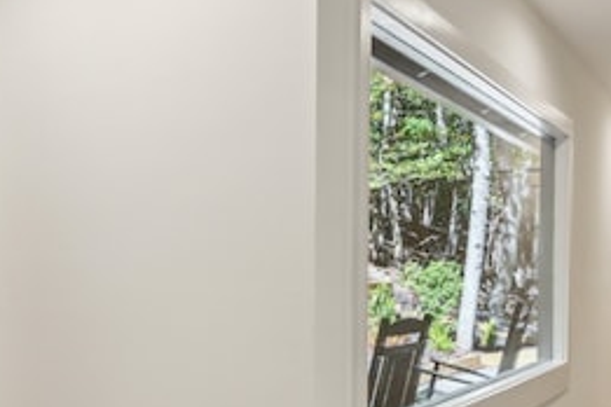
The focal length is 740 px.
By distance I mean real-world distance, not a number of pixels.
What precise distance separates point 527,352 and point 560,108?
49.4 inches

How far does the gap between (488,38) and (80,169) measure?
167cm

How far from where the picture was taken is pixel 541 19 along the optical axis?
12.6 feet

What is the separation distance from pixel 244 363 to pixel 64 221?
0.77 meters

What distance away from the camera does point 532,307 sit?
12.9ft

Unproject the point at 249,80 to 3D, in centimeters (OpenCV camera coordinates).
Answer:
(-15, -30, 188)

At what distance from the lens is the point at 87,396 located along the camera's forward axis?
6.82ft

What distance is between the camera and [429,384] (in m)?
2.67

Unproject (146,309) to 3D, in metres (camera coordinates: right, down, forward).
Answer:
(-0.44, 0.30, 1.99)

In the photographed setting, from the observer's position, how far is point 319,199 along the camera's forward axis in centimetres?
178

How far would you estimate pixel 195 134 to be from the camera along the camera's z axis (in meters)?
1.95

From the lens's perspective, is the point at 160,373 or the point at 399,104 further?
the point at 399,104

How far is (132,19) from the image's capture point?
2095mm

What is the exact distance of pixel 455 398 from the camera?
2757mm

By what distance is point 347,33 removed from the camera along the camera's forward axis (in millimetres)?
1957

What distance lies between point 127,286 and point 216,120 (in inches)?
21.0

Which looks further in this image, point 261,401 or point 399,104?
point 399,104

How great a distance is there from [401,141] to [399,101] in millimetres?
131

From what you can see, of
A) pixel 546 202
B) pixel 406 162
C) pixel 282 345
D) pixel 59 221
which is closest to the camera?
pixel 282 345

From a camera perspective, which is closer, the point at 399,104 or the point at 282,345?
the point at 282,345

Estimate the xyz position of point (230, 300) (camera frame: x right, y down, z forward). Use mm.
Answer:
(-194, 248, 1856)

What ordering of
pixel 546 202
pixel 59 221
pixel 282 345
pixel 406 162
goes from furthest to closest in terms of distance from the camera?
1. pixel 546 202
2. pixel 406 162
3. pixel 59 221
4. pixel 282 345

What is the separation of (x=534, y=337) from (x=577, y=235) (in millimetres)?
739
